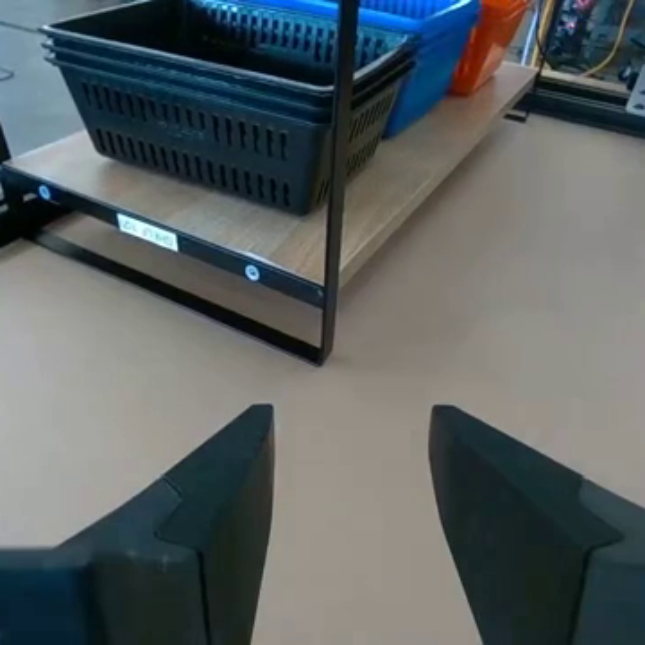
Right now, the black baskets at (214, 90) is 20.2 cm from the gripper tips.
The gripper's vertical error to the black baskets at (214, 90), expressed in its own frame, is 6.7 cm up.
